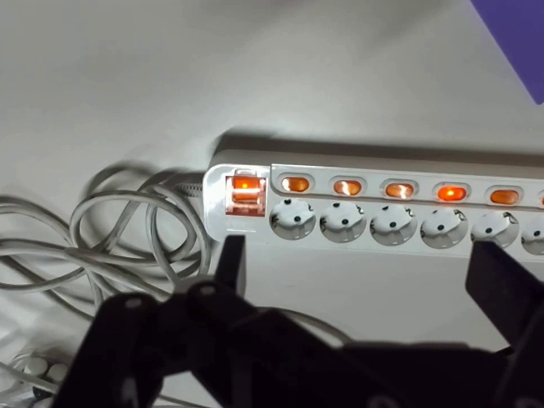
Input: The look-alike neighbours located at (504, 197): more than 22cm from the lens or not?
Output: yes
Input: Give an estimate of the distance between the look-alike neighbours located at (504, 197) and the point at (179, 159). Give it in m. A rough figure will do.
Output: They're about 0.27m apart.
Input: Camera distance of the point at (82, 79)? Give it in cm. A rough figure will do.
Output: It's about 34cm away.
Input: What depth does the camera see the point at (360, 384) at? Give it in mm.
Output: Its depth is about 73mm.
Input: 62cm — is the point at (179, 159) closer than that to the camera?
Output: yes
